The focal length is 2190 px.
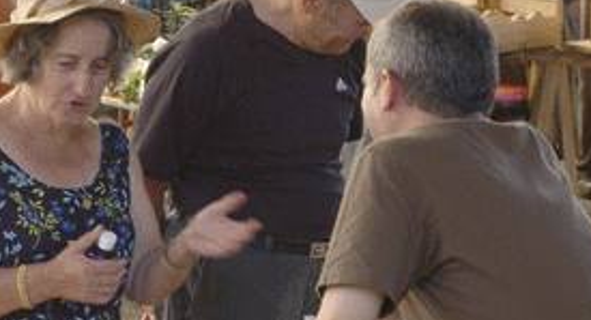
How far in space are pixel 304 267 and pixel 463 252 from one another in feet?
5.08

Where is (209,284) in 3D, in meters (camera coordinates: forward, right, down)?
(4.39, -0.17, 0.25)

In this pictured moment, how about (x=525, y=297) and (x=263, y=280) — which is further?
(x=263, y=280)

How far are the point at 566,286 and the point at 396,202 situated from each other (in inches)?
10.0

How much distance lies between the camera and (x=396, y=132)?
9.95 ft

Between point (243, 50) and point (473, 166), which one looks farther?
point (243, 50)

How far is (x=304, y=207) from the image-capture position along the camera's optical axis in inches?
174

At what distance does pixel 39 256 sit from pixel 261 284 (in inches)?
31.9

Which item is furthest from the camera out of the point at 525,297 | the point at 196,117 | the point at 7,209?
the point at 196,117

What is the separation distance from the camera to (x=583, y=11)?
806cm

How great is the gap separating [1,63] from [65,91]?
153 millimetres

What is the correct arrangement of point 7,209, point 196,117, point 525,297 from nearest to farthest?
point 525,297
point 7,209
point 196,117

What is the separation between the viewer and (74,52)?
3663mm

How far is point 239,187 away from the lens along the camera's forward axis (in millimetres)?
4380

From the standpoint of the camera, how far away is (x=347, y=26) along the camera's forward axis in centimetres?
419

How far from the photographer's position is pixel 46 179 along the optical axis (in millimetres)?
3689

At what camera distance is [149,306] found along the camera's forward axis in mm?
4221

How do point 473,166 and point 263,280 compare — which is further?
point 263,280

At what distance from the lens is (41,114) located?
3.71 metres

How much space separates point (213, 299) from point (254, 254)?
0.12 m

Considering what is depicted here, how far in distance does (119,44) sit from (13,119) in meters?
0.22

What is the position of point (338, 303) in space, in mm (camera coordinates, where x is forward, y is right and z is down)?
(2940, 58, 194)

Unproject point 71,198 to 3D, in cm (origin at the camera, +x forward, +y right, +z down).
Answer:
(371, -38, 7)
